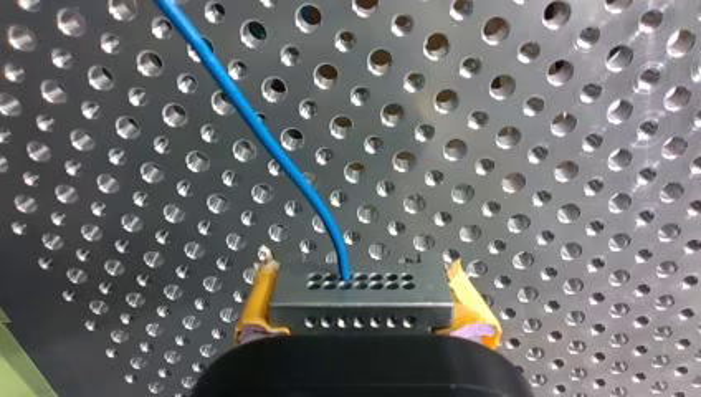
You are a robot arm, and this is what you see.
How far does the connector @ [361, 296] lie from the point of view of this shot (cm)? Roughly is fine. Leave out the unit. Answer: 11
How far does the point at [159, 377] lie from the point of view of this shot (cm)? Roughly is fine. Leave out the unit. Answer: 27
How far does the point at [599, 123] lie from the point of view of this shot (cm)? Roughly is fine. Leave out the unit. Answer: 19
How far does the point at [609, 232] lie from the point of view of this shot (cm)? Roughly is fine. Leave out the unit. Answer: 21
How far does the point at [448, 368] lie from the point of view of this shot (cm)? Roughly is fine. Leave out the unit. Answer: 8
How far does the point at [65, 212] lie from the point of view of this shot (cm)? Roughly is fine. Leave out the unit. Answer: 21
